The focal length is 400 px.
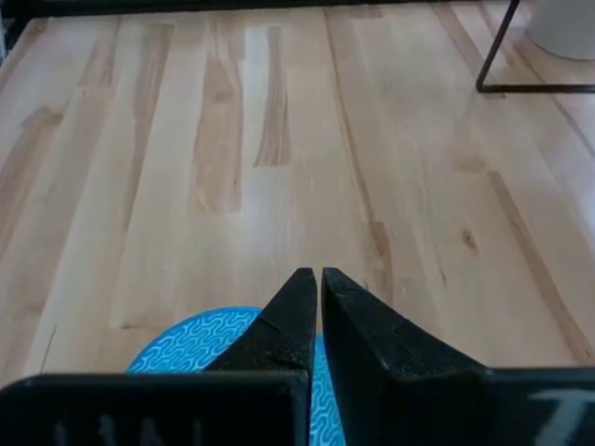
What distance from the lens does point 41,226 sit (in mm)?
306

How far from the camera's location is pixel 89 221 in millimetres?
310

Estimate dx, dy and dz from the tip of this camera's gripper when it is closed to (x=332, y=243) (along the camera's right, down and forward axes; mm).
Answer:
(18, -4, 191)

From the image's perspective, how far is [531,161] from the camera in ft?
1.16

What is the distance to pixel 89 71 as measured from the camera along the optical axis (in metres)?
0.43

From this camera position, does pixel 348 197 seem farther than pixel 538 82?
No

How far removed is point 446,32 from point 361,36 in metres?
0.10

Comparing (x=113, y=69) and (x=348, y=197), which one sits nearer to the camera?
(x=348, y=197)

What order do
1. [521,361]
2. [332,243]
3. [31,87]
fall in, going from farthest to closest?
[31,87], [332,243], [521,361]

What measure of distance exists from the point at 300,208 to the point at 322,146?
0.07 metres

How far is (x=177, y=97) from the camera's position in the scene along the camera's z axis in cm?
40.5

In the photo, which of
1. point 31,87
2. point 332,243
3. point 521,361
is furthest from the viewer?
point 31,87

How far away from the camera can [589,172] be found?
0.34 metres

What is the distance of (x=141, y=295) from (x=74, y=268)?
5.7cm

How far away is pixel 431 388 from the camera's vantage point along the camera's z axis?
0.159 feet

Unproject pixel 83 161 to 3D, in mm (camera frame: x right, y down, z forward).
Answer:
(-187, -54, 349)

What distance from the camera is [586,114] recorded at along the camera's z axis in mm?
390

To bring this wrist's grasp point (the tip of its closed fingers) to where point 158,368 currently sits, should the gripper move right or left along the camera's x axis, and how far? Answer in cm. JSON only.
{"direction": "left", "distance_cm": 7.6}

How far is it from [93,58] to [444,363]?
0.50m

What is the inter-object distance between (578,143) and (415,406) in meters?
0.40

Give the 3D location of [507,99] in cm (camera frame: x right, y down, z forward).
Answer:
(20.8, -12.2, 40.4)

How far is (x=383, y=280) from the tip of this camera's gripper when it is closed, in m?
0.18

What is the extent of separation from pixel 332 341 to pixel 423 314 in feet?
0.64

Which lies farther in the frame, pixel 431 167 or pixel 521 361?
pixel 431 167

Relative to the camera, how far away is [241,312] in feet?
0.68

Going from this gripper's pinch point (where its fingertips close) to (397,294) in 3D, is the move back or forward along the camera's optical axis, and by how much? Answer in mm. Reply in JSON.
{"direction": "forward", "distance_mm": 167}

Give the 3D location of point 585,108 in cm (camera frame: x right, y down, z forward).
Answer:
(28.0, -11.1, 39.7)
